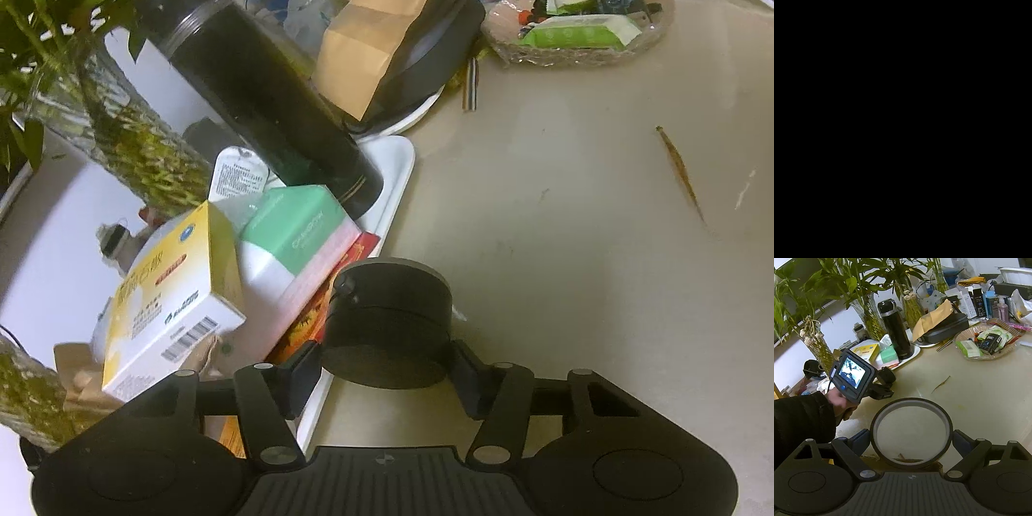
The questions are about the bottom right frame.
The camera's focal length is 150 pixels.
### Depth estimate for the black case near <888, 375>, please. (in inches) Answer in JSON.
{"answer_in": 17.9}

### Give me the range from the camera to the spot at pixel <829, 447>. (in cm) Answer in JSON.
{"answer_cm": 8.0}

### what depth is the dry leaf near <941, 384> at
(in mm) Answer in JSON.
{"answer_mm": 408}

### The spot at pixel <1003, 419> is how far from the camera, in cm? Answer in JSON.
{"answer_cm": 25.8}

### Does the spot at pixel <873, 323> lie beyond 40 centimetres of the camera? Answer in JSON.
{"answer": true}

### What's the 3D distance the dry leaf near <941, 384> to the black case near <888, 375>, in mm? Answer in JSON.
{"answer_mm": 161}

